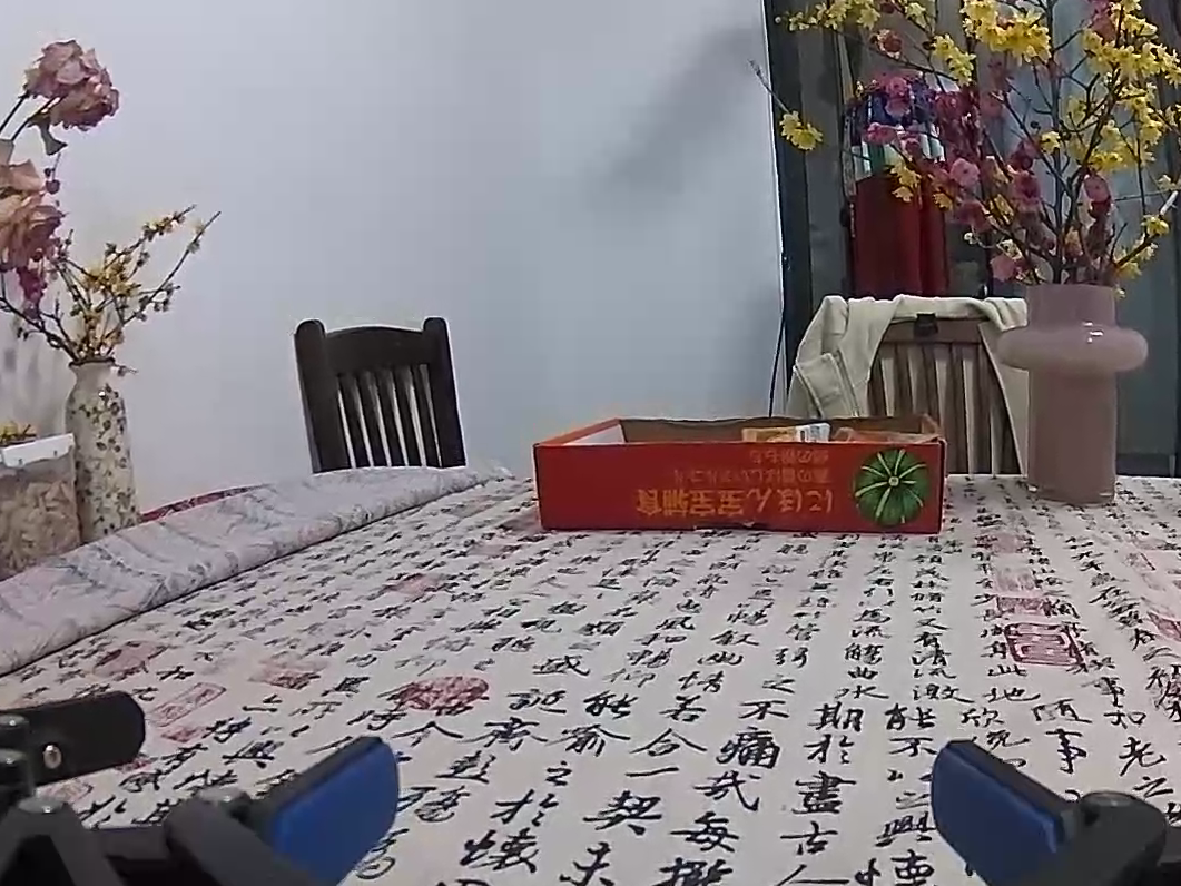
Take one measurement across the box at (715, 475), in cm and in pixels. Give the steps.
Actual size ≈ 31.8 cm
Edges: (535, 475), (942, 475)
Size in pixels = 942 - 535 = 407 px
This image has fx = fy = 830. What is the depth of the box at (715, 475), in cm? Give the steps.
Distance = focal length * actual size / size in pixels = 830 * 31.8 / 407 = 64.9 cm
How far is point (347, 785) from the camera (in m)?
0.109
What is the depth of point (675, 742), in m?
0.301
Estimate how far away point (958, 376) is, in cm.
147.6
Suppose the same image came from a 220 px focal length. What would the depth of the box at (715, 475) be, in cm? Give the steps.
Distance = focal length * actual size / size in pixels = 220 * 31.8 / 407 = 17.2 cm
